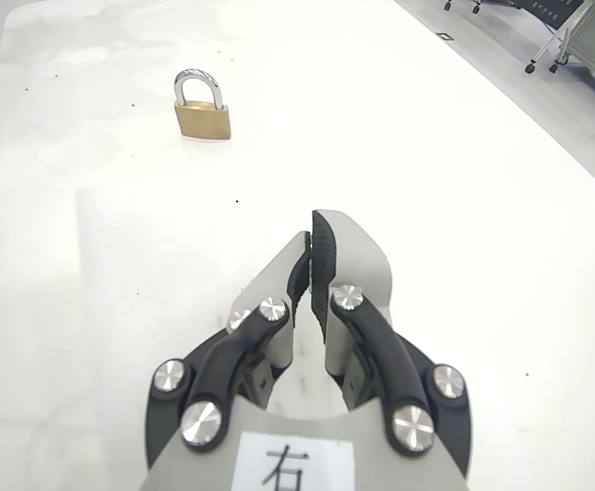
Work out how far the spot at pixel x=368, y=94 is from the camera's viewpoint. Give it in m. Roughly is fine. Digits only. 0.33
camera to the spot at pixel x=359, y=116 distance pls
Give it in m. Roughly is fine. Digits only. 0.30
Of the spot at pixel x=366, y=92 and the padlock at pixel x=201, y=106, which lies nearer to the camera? padlock at pixel x=201, y=106
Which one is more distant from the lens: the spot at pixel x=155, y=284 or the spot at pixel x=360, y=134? spot at pixel x=360, y=134
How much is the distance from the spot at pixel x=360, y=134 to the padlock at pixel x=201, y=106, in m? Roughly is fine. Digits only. 0.16
